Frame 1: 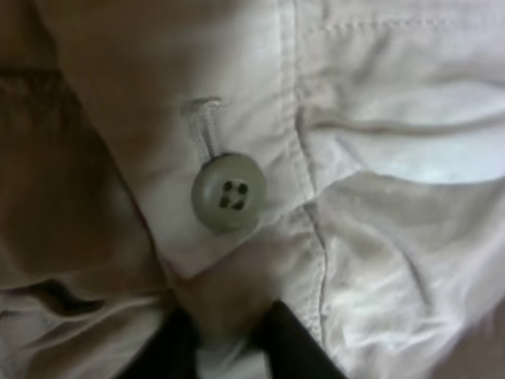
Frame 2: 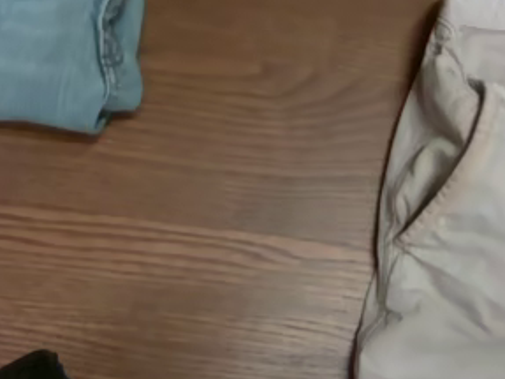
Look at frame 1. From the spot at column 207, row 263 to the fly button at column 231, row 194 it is 0.7 in.
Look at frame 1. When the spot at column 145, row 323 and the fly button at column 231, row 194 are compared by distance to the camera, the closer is the fly button at column 231, row 194.
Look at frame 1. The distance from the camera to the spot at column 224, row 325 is 3.5 in.
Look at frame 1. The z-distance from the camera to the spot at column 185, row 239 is 3.2 in.
